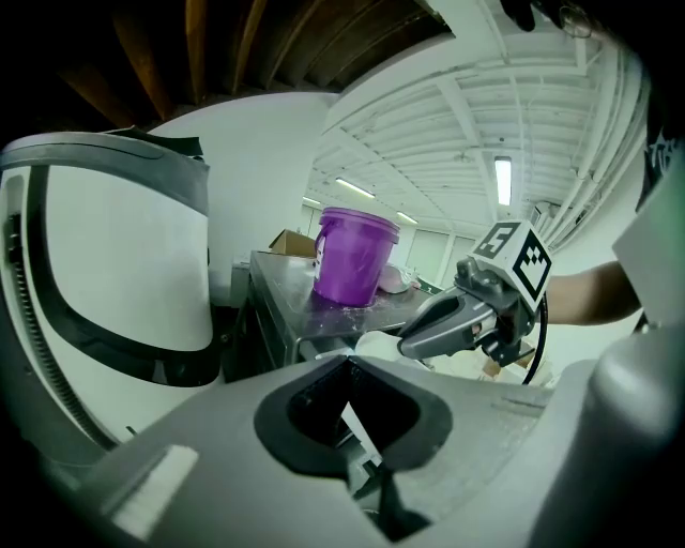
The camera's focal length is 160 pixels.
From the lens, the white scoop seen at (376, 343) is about 166 millimeters away.
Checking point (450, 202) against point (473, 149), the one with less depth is point (473, 149).
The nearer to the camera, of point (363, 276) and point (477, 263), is point (477, 263).
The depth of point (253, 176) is 1182 millimeters.
